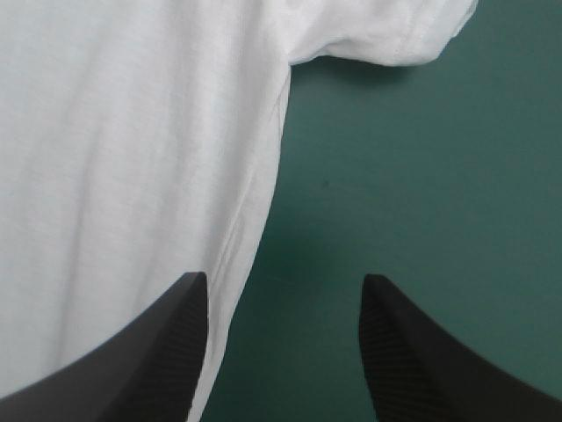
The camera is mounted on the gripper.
[request] How far across, left or right, is the T-shirt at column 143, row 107 from the jaws? (Unit: millimetres) Count right as positive.
[reply] -66
[request] How far ahead, along the approach direction, is the T-shirt from the gripper fingers? (Unit: millimetres)
[reply] 104
